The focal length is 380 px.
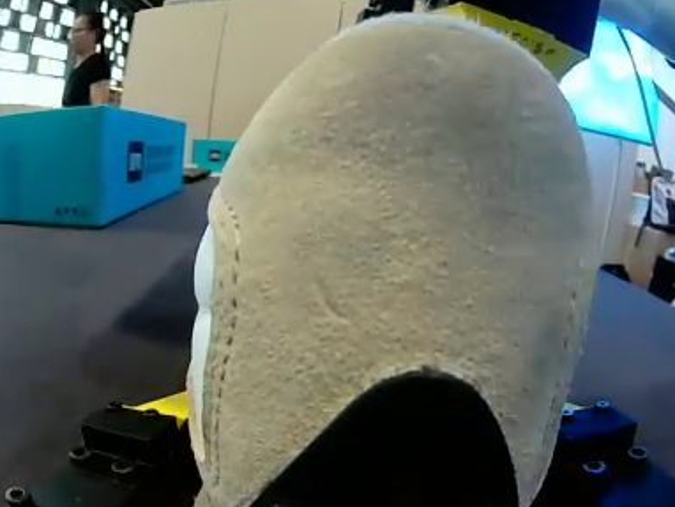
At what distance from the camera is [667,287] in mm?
1713

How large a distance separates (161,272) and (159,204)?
0.32 metres

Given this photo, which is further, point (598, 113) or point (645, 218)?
point (645, 218)

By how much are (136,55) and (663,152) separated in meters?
4.03

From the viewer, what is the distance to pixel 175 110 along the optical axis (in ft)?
7.37

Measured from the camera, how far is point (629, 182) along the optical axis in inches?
87.68

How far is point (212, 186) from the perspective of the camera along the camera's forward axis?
805 millimetres

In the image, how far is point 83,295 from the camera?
212mm

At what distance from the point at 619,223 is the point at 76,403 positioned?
318.5 cm

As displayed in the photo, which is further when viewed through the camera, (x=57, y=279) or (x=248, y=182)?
(x=57, y=279)

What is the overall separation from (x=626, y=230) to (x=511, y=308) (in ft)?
10.44

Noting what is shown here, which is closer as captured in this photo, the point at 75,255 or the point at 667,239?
the point at 75,255

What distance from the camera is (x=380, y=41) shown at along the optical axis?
52 millimetres

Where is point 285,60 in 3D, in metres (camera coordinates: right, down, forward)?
(-0.340, -1.197, 2.103)

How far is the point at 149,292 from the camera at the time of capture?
23.7cm

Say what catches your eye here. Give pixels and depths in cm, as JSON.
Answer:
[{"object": "shoe", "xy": [398, 258], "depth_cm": 5.3}]

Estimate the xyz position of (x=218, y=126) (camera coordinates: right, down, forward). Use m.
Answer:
(-0.784, -0.820, 2.251)

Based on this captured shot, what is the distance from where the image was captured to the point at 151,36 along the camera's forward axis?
2.11 meters
